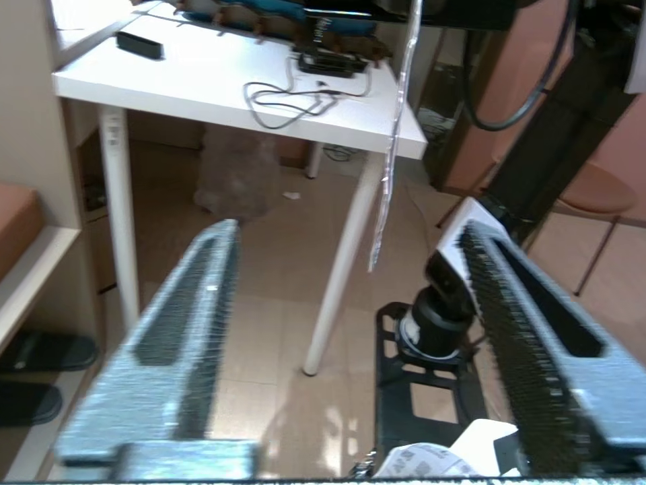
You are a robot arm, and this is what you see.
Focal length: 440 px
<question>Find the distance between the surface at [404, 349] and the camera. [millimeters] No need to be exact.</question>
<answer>604</answer>
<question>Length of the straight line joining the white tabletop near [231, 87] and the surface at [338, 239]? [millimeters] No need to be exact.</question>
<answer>972</answer>
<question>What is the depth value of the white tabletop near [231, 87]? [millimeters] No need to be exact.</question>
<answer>735</answer>
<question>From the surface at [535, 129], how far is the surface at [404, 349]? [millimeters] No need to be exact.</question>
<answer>321</answer>
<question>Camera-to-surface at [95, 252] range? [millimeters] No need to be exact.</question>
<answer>1146</answer>
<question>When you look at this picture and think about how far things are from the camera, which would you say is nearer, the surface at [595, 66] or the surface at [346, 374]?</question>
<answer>surface at [595, 66]</answer>
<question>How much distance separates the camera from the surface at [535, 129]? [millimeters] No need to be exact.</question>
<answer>465</answer>
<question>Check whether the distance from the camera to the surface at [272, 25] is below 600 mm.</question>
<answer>no</answer>
